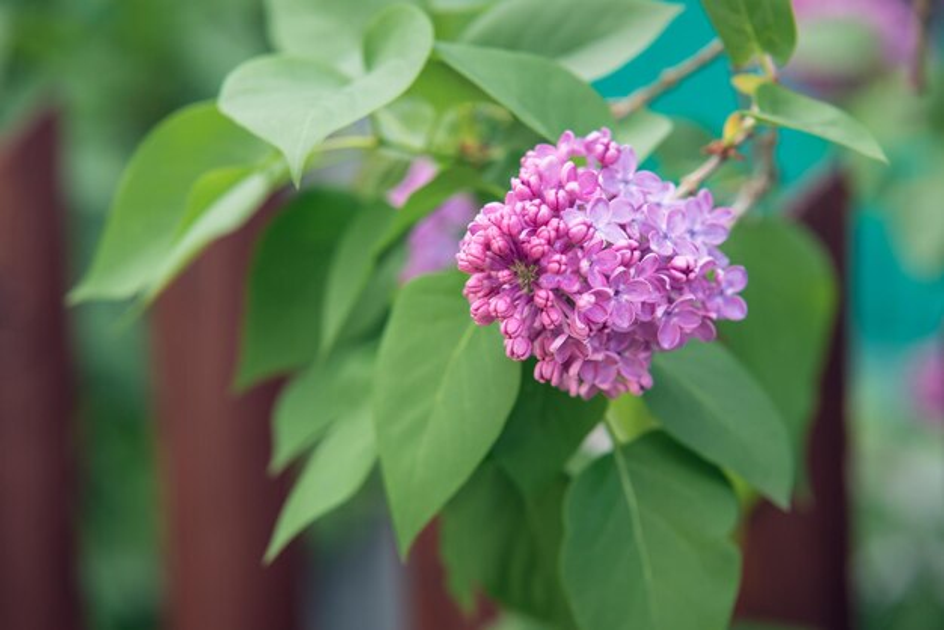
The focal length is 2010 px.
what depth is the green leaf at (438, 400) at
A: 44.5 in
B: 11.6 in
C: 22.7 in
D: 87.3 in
C
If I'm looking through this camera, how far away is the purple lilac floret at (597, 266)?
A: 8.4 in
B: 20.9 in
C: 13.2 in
B
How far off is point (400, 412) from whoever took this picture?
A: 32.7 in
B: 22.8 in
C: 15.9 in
B
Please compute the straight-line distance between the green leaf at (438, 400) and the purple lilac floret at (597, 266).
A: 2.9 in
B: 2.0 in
A
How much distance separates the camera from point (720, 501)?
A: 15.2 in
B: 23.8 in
B
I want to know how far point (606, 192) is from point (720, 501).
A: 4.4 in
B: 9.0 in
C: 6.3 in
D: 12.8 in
A
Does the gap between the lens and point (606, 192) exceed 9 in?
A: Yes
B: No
A
